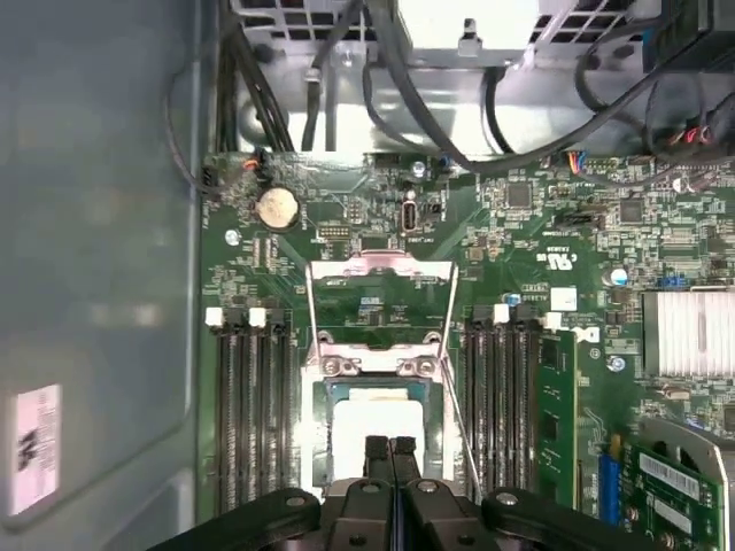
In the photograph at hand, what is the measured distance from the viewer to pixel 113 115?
15.2 centimetres

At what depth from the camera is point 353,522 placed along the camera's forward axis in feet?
0.310

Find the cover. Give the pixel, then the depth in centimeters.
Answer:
[383, 261], 22.9 centimeters

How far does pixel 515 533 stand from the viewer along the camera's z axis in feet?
0.330

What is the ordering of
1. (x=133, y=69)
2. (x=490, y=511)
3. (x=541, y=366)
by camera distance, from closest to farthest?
1. (x=490, y=511)
2. (x=133, y=69)
3. (x=541, y=366)

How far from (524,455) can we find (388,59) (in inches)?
7.52

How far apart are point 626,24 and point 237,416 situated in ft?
0.900

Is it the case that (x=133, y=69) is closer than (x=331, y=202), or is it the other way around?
(x=133, y=69)

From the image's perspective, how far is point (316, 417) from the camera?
0.225 meters

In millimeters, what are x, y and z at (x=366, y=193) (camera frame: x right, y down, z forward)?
(1, -44, 233)

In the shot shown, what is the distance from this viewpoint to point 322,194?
0.233 metres

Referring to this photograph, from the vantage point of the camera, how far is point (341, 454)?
219 millimetres

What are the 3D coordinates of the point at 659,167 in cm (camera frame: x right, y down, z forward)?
(15.3, -5.9, 23.4)

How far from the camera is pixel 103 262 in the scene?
0.149 m

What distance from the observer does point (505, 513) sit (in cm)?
10.2

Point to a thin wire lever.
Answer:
(463, 434)

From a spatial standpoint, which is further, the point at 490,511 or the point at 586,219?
the point at 586,219

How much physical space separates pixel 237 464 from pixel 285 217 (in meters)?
0.125

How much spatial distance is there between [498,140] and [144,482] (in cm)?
22.8

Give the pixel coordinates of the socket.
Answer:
[373, 396]
